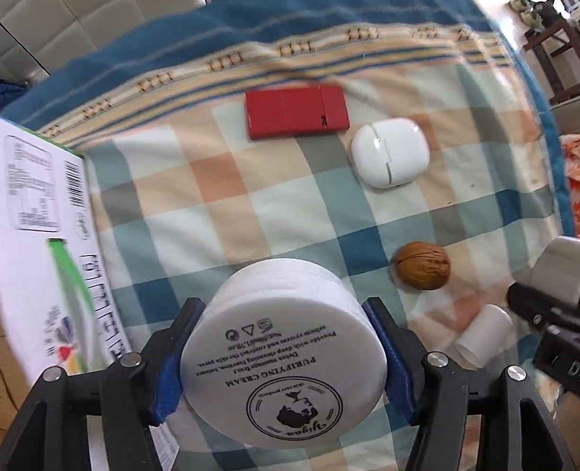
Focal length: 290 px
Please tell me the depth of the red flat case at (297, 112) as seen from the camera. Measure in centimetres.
About 18.0 cm.
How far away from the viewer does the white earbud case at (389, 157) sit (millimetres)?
Approximately 176 mm.
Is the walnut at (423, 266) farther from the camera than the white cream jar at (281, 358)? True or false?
true
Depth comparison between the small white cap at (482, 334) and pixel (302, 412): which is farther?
The small white cap at (482, 334) is more distant.
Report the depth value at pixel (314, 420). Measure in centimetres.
It's roughly 8.1 cm from the lens.
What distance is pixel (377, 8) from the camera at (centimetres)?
That's 16.8 cm.
